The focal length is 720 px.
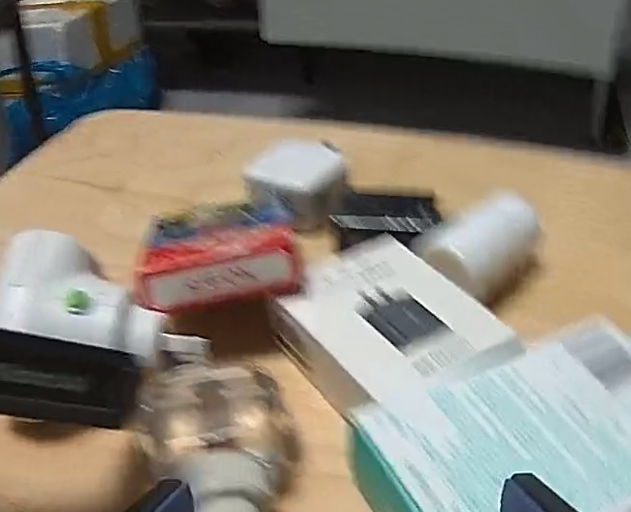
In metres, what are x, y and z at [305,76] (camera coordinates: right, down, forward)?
(-0.023, -0.381, 1.501)

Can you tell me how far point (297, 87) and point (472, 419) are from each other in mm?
1343

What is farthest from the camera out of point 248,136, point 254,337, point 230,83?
point 230,83

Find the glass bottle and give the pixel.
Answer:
(225,443)

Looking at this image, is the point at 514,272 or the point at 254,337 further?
the point at 514,272

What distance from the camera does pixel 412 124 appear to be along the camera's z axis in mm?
1309

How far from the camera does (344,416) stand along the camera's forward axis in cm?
23.3

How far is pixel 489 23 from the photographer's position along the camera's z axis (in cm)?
107.5

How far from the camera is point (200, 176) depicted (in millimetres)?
386

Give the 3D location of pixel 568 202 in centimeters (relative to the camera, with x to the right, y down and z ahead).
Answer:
(12.6, -2.8, 34.6)

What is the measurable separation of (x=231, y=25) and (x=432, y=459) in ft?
4.164

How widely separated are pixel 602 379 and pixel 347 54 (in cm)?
149.2

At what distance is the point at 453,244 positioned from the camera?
26.5cm

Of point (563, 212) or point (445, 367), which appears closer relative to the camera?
point (445, 367)

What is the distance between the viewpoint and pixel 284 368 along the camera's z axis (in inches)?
10.16

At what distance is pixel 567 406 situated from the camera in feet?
0.636

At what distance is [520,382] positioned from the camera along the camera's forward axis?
20.3cm

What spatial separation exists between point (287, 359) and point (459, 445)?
3.56 inches
